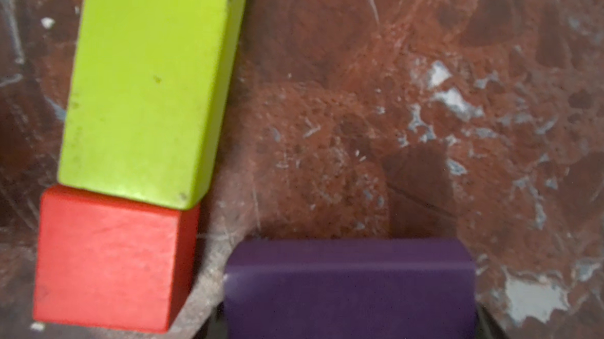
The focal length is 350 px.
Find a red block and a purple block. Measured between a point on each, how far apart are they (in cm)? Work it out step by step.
Red block: pixel (114, 246), depth ≈ 7.9 cm
Purple block: pixel (343, 308), depth ≈ 8.3 cm
Gap across the image ≈ 5.5 cm
Depth gap = 8.3 - 7.9 = 0.4 cm
Total distance = √(gap across the image² + depth gap²) = √(5.5² + 0.4²) = 5.5 cm
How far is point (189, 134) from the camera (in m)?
0.078
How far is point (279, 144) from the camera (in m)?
0.094
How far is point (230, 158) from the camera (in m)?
0.094
